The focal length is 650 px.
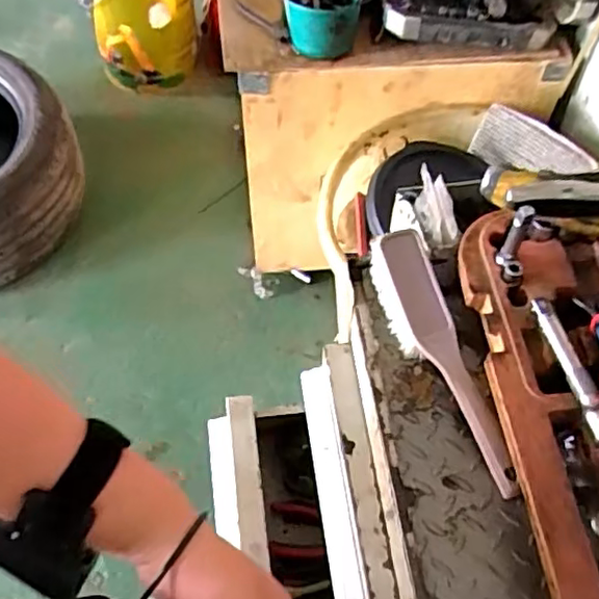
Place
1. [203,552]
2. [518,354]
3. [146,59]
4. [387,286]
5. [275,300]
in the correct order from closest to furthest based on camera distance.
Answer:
[203,552], [518,354], [387,286], [275,300], [146,59]

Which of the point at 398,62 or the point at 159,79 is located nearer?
the point at 398,62

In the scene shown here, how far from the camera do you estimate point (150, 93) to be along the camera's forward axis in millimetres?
2087

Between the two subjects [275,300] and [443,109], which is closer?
[443,109]

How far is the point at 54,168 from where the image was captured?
5.317ft

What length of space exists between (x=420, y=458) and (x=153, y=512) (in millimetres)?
219

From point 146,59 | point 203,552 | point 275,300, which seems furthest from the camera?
point 146,59

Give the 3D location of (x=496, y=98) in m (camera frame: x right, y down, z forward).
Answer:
(0.346, -0.343, 1.197)

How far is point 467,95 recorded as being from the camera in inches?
46.17

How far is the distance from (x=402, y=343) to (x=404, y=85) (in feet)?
2.423

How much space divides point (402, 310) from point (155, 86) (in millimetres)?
1732

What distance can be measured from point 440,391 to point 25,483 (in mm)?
316

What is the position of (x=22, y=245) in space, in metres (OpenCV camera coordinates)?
(-0.658, -0.118, 1.619)

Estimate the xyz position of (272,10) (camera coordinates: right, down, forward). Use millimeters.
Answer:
(-43, -485, 1216)

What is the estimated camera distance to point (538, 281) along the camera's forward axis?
0.521m

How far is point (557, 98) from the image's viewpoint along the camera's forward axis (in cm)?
119.0

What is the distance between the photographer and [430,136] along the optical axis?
1.198m

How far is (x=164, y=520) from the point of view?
0.336m

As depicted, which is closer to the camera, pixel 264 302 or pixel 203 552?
pixel 203 552

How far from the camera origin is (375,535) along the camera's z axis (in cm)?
49.1

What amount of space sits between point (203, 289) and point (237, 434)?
1034mm

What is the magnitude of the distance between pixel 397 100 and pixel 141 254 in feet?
2.628

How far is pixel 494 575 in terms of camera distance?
0.427m
